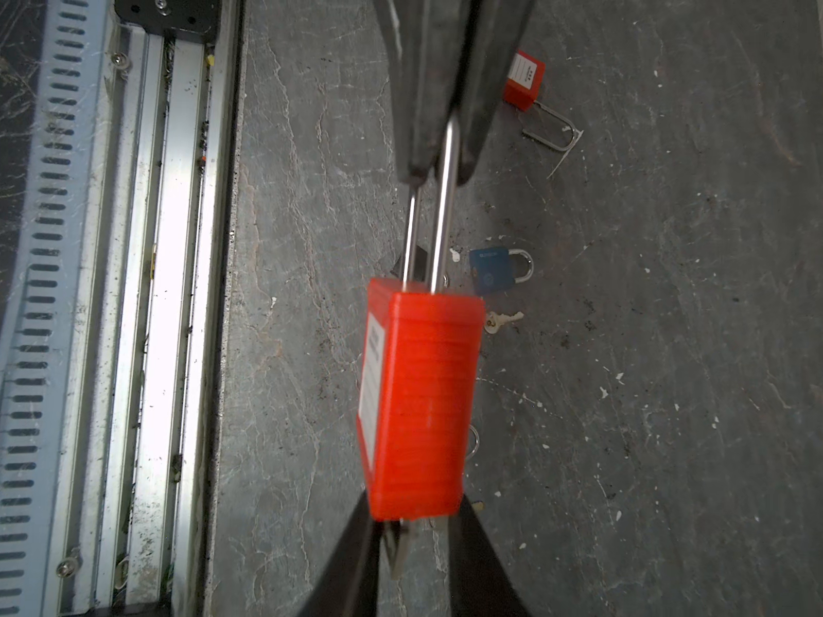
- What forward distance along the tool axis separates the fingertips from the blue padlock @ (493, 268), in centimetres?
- 23.7 centimetres
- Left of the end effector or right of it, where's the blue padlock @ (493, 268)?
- right
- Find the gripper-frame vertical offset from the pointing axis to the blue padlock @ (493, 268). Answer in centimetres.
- down: 2.5 centimetres
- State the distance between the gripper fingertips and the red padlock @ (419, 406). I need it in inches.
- 1.6 inches
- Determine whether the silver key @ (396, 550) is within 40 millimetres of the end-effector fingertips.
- yes
